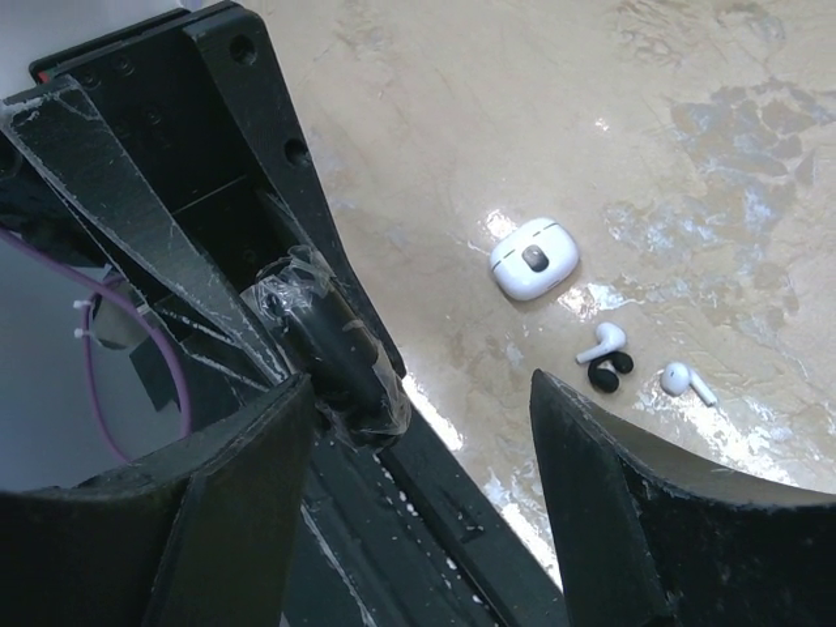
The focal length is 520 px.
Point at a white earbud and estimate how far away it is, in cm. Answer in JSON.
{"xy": [677, 375], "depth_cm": 28.7}
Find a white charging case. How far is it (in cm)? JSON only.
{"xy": [538, 255], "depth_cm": 32.1}
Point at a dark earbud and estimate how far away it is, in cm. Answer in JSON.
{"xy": [602, 379], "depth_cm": 30.5}
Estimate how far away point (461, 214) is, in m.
0.38
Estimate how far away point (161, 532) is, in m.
0.06
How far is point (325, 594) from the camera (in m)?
0.33
